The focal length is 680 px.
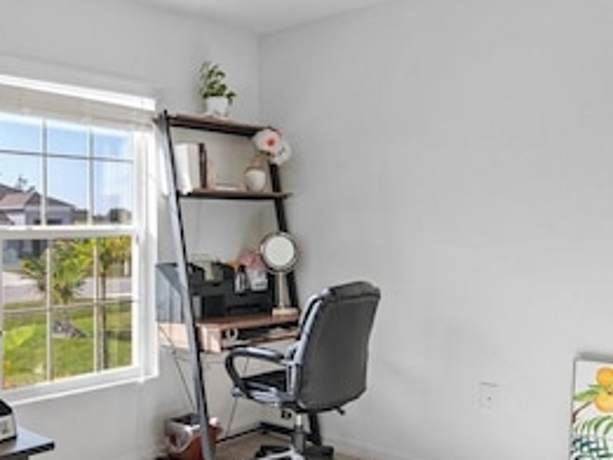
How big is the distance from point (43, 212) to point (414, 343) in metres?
2.07

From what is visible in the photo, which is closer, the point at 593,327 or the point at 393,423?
the point at 593,327

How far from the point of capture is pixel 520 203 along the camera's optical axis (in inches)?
135

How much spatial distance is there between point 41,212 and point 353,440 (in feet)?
7.19

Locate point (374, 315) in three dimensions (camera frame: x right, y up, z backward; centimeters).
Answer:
(32, -44, -358)

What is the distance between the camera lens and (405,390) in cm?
381

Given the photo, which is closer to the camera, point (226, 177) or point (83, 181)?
point (83, 181)

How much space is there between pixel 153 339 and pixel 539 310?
198 cm

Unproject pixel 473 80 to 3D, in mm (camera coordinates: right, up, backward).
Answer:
(807, 750, -3562)

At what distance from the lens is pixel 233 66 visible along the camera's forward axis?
4.22m

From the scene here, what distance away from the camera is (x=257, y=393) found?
3447 millimetres

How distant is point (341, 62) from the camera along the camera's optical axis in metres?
4.02

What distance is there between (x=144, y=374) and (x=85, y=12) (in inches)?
77.6

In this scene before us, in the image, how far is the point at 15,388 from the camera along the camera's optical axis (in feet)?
10.2

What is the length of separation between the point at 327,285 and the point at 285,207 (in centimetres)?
56

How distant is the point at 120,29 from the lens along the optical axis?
3.53m

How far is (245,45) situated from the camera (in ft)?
14.1

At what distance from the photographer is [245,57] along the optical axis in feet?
14.2

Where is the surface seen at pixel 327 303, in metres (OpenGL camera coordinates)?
(0.08, -0.34, -3.16)

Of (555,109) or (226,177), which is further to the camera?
(226,177)

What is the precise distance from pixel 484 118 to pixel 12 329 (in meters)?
2.55
